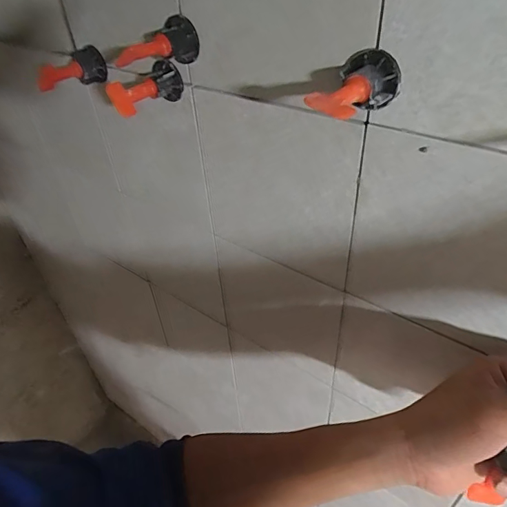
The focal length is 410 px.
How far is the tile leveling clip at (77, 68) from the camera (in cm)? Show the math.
Endpoints: (39, 72), (106, 62)
True span: about 6.1 cm
Span in pixels = sqrt((106 - 39)^2 + (72 - 62)^2) = 68 px
Depth = focal length * true span / span in pixels = 410 * 6.1 / 68 = 36.8 cm
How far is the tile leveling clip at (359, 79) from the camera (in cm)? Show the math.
Endpoints: (321, 113), (389, 53)
True span: about 4.7 cm
Span in pixels = sqrt((389 - 321)^2 + (113 - 53)^2) = 91 px
Depth = focal length * true span / span in pixels = 410 * 4.7 / 91 = 21.2 cm
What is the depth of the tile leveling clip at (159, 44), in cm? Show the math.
Endpoints: (115, 58), (199, 54)
True span: about 5.8 cm
Span in pixels = sqrt((199 - 115)^2 + (58 - 54)^2) = 84 px
Depth = focal length * true span / span in pixels = 410 * 5.8 / 84 = 28.3 cm
